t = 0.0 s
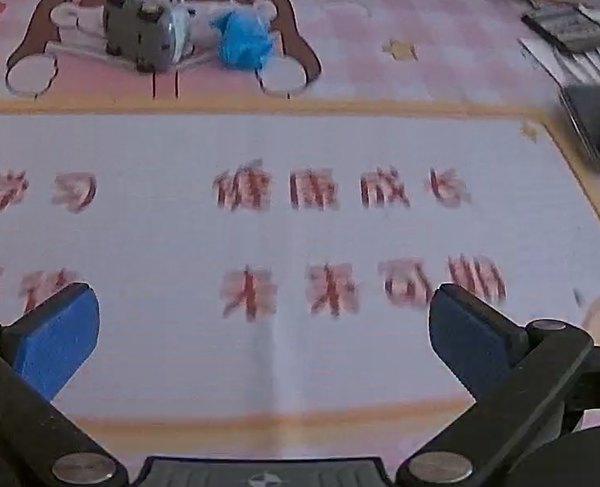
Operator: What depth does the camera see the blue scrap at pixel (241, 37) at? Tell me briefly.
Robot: 36.7 cm or so.
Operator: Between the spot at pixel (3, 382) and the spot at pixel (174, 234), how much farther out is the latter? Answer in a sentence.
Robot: The gap is 21.2 cm.
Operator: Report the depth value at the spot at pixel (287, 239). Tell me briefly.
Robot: 29.4 cm, roughly.
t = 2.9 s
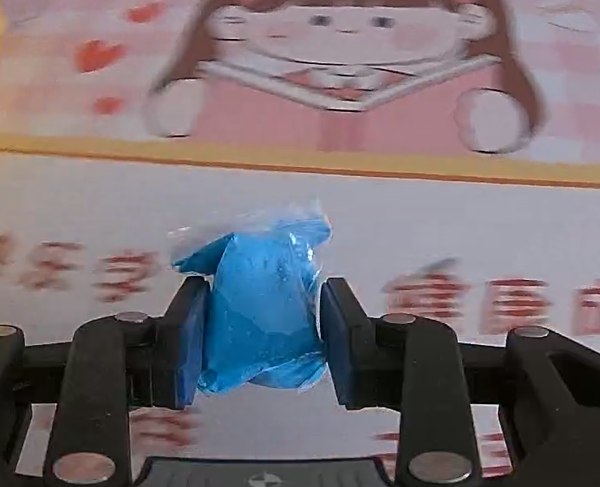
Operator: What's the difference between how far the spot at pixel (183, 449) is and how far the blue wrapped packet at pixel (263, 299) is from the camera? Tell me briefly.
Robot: About 7.7 cm.
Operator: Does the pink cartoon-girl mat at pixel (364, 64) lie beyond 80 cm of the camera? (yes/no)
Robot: no
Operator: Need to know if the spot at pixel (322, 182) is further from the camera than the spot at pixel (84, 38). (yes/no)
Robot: no
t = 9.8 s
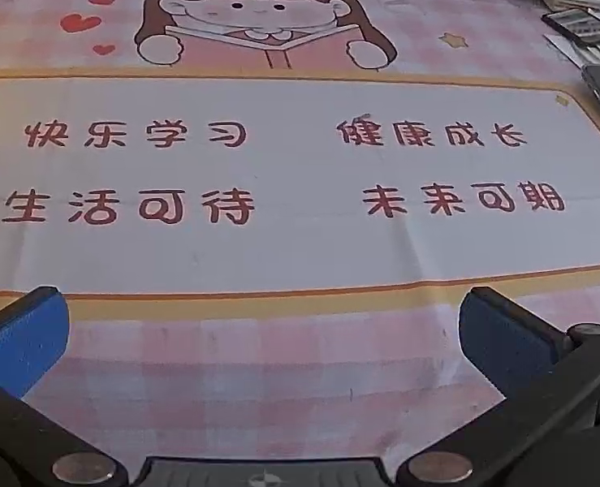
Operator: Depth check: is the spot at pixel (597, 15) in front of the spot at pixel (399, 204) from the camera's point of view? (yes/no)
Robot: no
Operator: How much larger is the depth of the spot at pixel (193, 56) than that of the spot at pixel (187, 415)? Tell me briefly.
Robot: Roughly 18.6 cm farther from the camera.
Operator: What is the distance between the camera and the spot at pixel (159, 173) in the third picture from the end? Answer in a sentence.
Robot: The camera is 31.1 cm from the spot at pixel (159, 173) in the third picture from the end.
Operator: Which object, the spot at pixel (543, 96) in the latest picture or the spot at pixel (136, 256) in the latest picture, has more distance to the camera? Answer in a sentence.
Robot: The spot at pixel (543, 96) in the latest picture is farther.
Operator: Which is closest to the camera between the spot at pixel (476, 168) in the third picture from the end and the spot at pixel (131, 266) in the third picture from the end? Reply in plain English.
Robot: The spot at pixel (131, 266) in the third picture from the end, by the look of it.
